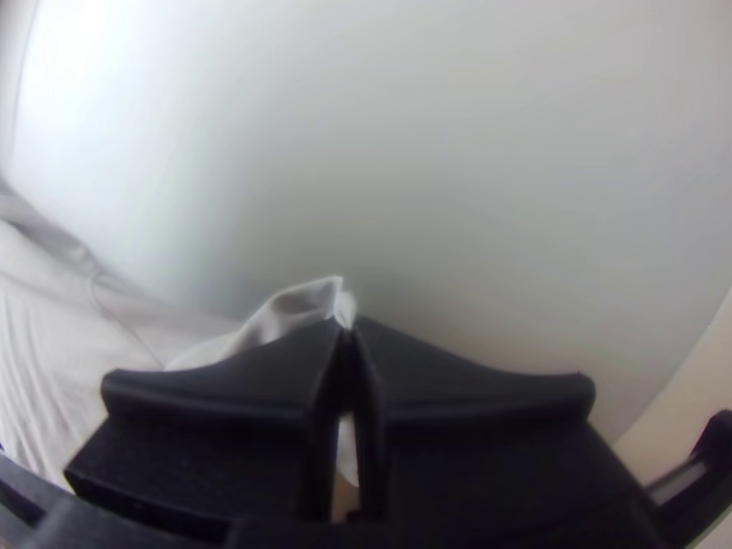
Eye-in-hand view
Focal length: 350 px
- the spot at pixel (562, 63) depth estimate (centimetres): 33.3
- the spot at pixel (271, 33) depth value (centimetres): 38.4
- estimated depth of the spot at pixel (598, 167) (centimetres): 38.1
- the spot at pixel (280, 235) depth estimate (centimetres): 50.3
